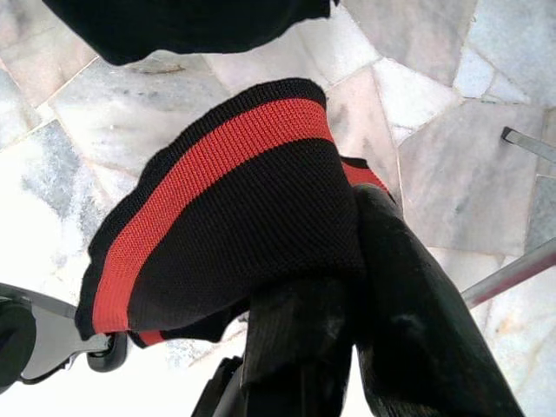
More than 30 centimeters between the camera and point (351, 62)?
Yes.
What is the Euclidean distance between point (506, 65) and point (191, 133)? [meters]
0.914 meters.
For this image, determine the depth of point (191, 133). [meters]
0.073 meters.
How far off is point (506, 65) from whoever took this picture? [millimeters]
771 millimeters.
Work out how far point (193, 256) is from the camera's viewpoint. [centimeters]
7.4 centimeters.
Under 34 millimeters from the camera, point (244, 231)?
No.
